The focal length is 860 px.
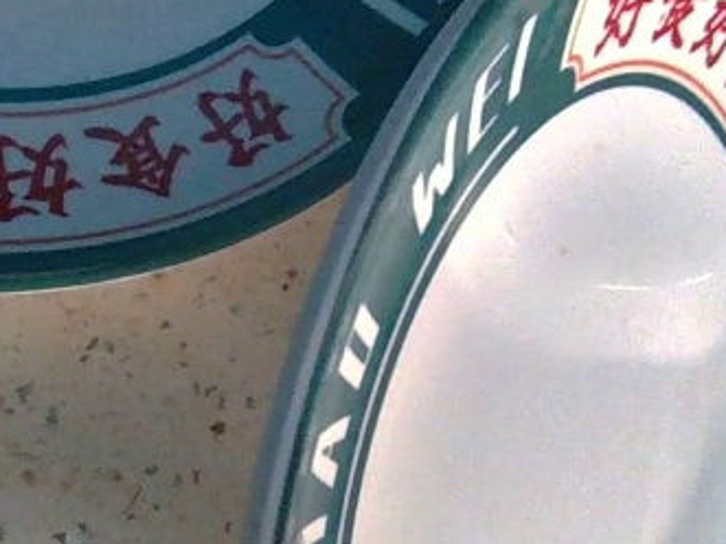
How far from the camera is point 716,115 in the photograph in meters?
0.152

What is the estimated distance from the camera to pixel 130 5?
0.121m

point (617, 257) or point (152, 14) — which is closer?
point (152, 14)

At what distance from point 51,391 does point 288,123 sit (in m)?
0.051

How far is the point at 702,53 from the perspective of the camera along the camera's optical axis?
0.464ft

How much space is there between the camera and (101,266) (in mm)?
103

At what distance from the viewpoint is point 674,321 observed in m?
0.167

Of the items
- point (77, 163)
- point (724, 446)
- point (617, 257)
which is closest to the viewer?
point (77, 163)

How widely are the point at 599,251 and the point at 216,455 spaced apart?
73mm

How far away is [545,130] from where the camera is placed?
13.0cm

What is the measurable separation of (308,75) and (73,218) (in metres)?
0.040

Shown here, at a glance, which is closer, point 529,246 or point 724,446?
point 529,246

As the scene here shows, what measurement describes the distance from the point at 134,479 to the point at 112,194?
0.045 meters

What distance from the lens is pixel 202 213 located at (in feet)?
0.365

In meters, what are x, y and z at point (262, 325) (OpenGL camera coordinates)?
(-0.016, -0.009, -0.135)

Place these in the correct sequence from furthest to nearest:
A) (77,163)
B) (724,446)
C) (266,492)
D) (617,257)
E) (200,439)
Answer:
(724,446)
(617,257)
(200,439)
(77,163)
(266,492)

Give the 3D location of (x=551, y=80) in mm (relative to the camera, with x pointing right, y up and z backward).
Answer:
(25, 25, -121)

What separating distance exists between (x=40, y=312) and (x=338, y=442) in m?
0.051

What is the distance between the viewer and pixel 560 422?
15.4 centimetres

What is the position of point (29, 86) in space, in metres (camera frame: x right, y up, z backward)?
(-0.044, 0.025, -0.111)

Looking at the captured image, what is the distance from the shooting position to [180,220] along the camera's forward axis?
0.110 metres

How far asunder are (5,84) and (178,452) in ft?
0.193
